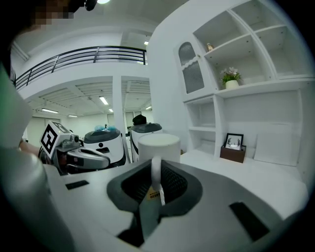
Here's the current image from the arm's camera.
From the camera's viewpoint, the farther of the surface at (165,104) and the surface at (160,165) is the surface at (165,104).
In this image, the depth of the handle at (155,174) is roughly 3.9 in.
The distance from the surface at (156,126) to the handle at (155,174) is 44.6 in.
